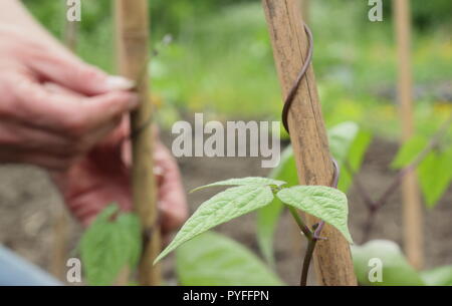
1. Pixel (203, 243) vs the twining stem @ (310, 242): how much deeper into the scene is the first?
245 mm
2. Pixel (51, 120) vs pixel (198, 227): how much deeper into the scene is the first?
331 mm
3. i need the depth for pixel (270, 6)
603 mm
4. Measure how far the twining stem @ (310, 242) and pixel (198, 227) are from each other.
72 mm
